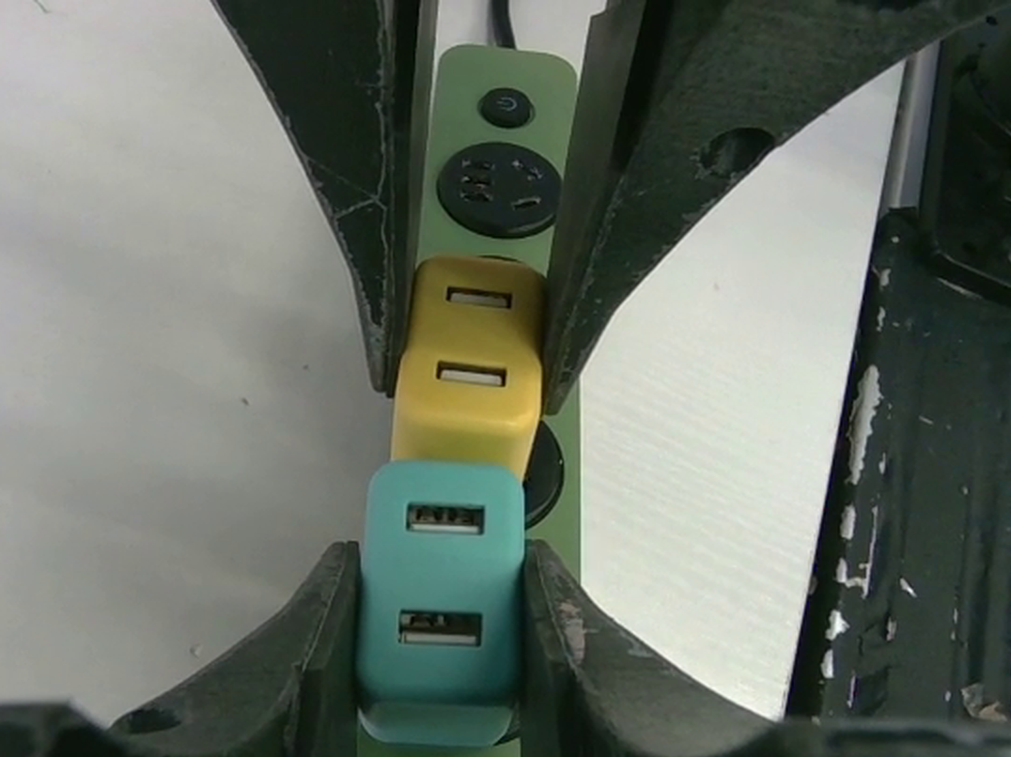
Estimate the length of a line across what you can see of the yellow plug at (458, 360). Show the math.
Physical size ≈ 2.4 cm
Endpoints: (404, 353), (540, 373)
Size in the image = √((540 − 404)² + (373 − 353)²) = 137 px
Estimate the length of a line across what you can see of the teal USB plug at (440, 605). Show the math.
Physical size ≈ 4.6 cm
Endpoints: (433, 746), (449, 463)
Size in the image = √((449 − 433)² + (746 − 463)²) = 283 px
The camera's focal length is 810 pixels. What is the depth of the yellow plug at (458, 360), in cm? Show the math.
Depth = focal length × physical size ÷ size in the image = 810 × 2.4 ÷ 137 = 14.2 cm
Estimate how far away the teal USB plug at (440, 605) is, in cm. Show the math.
Depth = focal length × physical size ÷ size in the image = 810 × 4.6 ÷ 283 = 13.2 cm
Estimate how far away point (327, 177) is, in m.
0.11
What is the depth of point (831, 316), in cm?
28.3
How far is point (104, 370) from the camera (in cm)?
22.6
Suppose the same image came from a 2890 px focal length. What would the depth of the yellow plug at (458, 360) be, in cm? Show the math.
Depth = focal length × physical size ÷ size in the image = 2890 × 2.4 ÷ 137 = 50.6 cm
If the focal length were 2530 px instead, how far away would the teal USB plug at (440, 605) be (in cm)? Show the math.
Depth = focal length × physical size ÷ size in the image = 2530 × 4.6 ÷ 283 = 41.1 cm
